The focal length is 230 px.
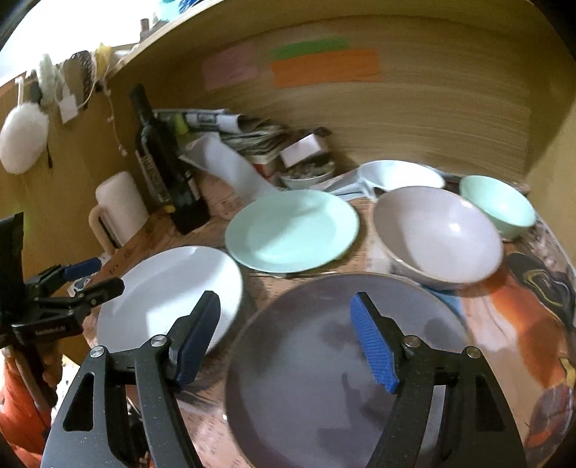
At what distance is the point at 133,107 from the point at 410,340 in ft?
1.450

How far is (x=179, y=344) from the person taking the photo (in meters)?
0.067

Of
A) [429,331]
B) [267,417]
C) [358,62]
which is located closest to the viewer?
[267,417]

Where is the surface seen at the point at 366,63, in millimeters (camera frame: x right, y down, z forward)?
(138, -297, 299)

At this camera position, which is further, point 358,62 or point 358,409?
point 358,62

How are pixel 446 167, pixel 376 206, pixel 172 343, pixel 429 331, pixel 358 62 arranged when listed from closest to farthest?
1. pixel 172 343
2. pixel 429 331
3. pixel 376 206
4. pixel 358 62
5. pixel 446 167

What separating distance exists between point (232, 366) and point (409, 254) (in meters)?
0.224

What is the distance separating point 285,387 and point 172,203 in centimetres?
33.5

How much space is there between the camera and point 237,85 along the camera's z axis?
1.352 feet

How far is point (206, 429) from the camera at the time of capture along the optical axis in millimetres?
125

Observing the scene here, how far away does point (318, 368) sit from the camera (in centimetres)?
15.7

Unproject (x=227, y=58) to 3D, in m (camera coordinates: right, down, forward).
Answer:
(-0.128, -0.383, 0.373)

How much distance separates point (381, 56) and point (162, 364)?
1.510 feet

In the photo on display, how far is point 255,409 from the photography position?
12.8cm

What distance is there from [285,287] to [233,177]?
0.714ft

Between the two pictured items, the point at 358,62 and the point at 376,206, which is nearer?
the point at 376,206

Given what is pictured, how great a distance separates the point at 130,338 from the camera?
7.87 inches

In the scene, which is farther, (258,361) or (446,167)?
(446,167)

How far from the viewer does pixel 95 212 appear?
284 mm

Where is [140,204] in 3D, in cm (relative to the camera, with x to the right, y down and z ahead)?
(-27.3, -5.6, 35.8)

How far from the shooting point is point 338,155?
1.414 ft

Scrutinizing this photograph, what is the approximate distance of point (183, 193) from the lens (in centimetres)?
35.8

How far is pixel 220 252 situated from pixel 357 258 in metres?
0.169
